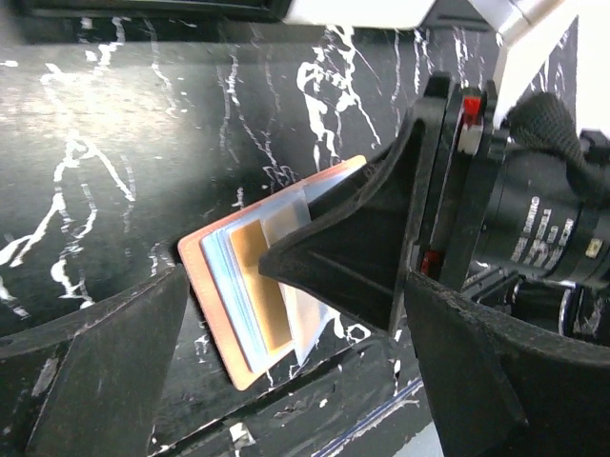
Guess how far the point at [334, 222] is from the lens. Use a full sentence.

The point at [334, 222] sits 16.9 cm from the camera.

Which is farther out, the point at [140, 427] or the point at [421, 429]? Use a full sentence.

Of the pair the point at [140, 427] and the point at [421, 429], the one farther out is the point at [421, 429].

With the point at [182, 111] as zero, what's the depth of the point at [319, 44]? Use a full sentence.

The camera's distance to the point at [319, 44] is greater than its distance to the point at [182, 111] by 5.3 cm.

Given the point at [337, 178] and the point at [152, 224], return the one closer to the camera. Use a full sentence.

Comparing how far the point at [337, 178] and the point at [152, 224] are from the camera, the nearer is the point at [152, 224].

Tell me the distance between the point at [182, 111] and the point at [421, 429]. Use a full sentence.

From the point at [182, 111] to the point at [421, 429] it is 36.7 cm.

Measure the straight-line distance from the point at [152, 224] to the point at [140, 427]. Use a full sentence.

The Euclidean distance from the point at [152, 224] to the point at [140, 427] measures 11.4 cm.

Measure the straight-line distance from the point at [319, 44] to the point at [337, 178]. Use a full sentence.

The actual distance between the point at [319, 44] and the point at [337, 178] is close to 9.3 cm.

